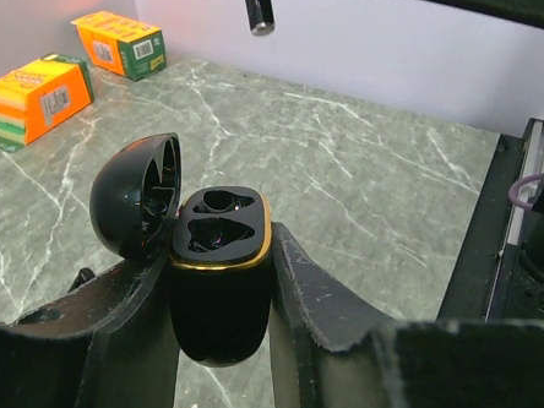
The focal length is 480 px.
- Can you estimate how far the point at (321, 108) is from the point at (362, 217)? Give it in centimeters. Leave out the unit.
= 23.9
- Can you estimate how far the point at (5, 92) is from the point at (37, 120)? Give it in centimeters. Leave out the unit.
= 5.3
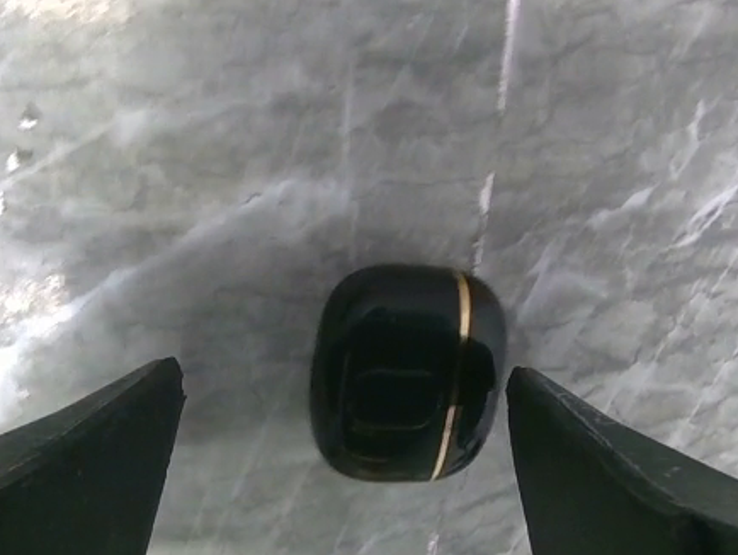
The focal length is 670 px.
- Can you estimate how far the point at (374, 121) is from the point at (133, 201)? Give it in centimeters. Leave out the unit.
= 5.6
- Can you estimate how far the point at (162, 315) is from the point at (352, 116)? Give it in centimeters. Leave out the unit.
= 6.3
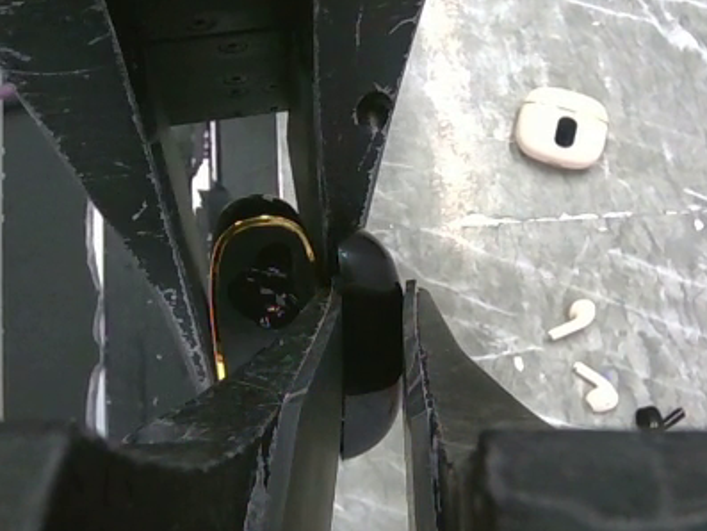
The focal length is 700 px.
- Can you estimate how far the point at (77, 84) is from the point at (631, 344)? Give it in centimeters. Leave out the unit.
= 37.0
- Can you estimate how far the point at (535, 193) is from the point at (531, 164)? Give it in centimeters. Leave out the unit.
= 1.8
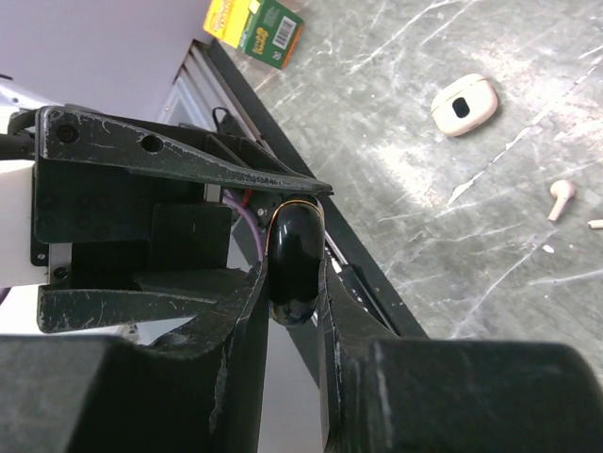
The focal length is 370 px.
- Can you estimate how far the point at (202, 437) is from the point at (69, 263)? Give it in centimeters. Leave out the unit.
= 15.1
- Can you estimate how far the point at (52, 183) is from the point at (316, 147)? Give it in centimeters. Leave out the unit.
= 33.7
